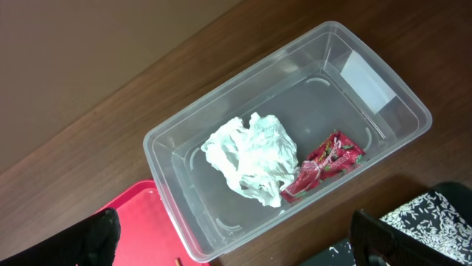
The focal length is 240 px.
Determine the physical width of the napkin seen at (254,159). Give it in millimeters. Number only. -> 121
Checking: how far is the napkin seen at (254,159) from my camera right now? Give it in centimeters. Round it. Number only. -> 36
